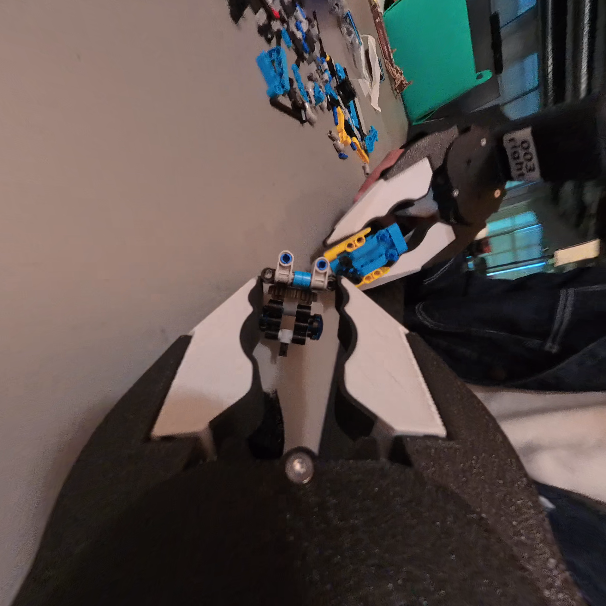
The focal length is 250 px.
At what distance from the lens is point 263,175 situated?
0.19 meters

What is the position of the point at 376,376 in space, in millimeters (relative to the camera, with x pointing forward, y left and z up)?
(76, -22, -22)

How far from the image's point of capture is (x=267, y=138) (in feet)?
0.67

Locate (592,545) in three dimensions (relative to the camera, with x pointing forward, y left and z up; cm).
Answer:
(17.7, -20.2, -16.9)

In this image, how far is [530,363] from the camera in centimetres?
29.3

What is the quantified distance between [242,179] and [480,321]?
12.70 inches

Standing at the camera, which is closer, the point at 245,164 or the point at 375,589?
the point at 375,589

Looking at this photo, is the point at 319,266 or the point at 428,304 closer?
the point at 319,266

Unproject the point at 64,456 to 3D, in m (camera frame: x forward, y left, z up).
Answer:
(0.080, 0.075, -0.048)

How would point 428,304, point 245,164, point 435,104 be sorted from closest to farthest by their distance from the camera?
1. point 245,164
2. point 428,304
3. point 435,104

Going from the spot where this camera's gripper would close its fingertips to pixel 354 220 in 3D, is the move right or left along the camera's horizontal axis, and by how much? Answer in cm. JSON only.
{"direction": "right", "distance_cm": 4.0}

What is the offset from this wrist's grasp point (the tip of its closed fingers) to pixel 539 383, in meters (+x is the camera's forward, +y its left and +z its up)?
(0.115, -0.248, -0.099)

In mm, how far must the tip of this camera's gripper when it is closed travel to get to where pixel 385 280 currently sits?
93

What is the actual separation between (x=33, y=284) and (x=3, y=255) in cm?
1.0

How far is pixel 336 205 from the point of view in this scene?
11.56 inches

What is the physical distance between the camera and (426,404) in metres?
0.07

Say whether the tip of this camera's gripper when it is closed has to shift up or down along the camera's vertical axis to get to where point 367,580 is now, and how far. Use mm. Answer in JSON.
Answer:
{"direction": "down", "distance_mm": 56}

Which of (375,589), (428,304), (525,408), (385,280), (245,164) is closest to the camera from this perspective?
(375,589)

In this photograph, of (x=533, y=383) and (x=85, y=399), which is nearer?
(x=85, y=399)

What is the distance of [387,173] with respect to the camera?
0.632 feet

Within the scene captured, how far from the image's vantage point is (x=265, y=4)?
9.04 inches

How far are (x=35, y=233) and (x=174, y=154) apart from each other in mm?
75

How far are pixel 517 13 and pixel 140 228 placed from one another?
6.97m

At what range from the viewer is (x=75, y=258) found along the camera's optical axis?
3.59 inches

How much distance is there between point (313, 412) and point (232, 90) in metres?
0.24

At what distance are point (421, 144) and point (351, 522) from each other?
0.23 meters

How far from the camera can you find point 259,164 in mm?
190
